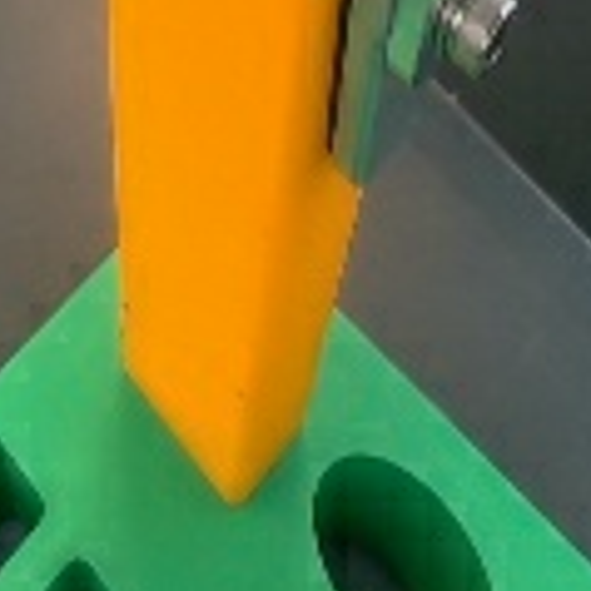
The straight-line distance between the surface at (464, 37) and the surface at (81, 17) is 29.9 cm.
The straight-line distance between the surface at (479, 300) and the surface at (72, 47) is 20.4 cm.
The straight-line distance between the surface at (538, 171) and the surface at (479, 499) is 15.8 cm.
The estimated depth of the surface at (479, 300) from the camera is 33.2 cm.
